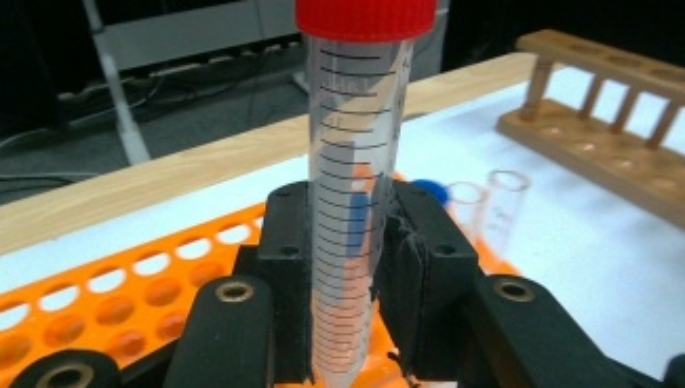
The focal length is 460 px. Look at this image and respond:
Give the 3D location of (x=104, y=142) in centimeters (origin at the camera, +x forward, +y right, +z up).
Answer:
(160.4, -87.0, 18.9)

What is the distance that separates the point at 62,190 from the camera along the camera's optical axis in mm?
383

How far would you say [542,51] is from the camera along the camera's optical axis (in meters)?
0.367

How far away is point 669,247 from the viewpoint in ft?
1.024

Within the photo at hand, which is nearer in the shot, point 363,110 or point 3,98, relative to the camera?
point 363,110

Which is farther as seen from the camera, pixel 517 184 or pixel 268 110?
pixel 268 110

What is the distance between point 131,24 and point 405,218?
64.28 inches

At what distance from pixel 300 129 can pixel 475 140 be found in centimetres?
17.1

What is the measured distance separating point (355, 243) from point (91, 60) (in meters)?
2.147

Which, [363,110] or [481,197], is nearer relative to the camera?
[363,110]

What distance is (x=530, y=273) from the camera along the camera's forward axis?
0.291m

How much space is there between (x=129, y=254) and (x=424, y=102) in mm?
375

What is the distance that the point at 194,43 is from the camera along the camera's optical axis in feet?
5.255

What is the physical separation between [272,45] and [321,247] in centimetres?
229.0

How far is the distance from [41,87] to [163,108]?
50.8 cm

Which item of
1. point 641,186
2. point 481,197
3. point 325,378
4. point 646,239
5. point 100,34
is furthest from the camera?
point 100,34

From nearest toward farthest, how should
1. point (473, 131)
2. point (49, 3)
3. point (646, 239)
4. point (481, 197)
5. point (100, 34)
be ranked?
point (481, 197)
point (646, 239)
point (473, 131)
point (100, 34)
point (49, 3)

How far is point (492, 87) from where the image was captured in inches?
21.52

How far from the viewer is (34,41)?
1.254 metres

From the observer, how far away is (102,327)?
0.194 metres

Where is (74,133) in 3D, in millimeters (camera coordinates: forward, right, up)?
(1646, -1009, 227)

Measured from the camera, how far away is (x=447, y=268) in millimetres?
72

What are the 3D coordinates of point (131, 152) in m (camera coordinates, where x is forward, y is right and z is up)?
(1.488, -0.710, 0.139)
